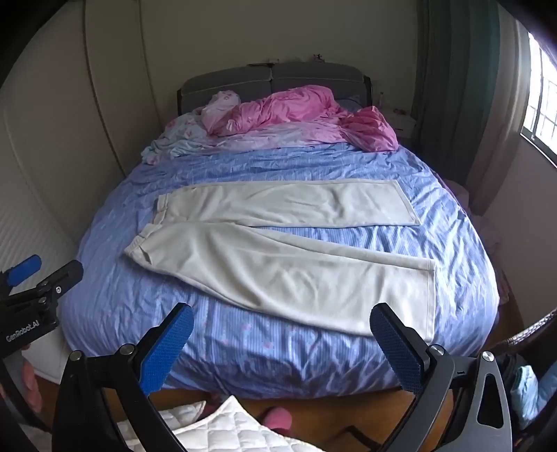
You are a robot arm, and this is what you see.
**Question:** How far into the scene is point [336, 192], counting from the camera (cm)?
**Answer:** 71.2 cm

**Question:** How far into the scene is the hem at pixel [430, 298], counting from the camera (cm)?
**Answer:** 44.5 cm

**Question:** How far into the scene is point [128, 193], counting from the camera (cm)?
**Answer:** 80.6 cm

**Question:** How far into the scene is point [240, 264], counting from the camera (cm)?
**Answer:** 54.1 cm

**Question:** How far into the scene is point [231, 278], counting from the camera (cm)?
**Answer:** 51.6 cm

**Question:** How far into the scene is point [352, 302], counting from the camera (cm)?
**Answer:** 47.0 cm

